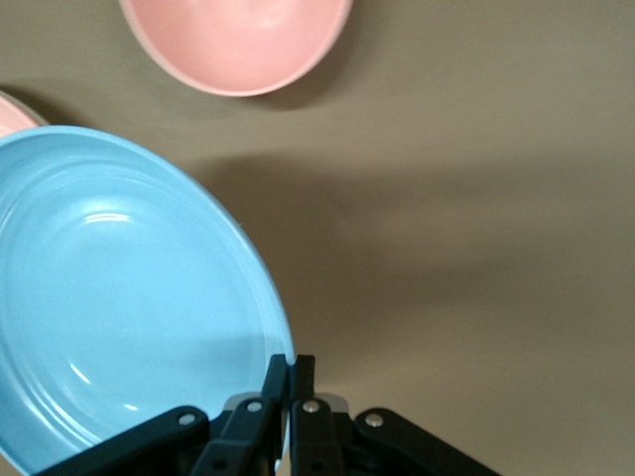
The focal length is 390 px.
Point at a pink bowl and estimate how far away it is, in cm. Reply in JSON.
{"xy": [238, 40], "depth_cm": 26.5}
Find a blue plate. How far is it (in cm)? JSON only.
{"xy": [119, 297], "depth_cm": 17.3}
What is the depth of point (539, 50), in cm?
26.6
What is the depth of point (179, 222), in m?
0.159
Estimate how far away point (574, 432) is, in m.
0.347
